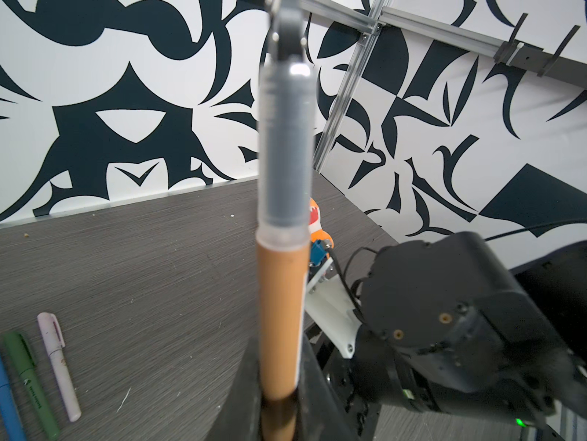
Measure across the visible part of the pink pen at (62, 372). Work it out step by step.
True size ≈ 13.6 cm
Opposite edges: (45, 312), (77, 419)
Size in the image = √((77 − 45)² + (419 − 312)²) = 112 px
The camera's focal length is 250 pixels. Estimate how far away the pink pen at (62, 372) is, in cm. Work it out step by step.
Distance = focal length × true size ÷ size in the image = 250 × 13.6 ÷ 112 = 30.4 cm
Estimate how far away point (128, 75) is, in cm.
42.7
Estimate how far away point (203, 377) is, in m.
0.34
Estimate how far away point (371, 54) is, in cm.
71.4
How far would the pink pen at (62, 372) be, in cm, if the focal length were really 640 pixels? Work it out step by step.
Distance = focal length × true size ÷ size in the image = 640 × 13.6 ÷ 112 = 77.7 cm
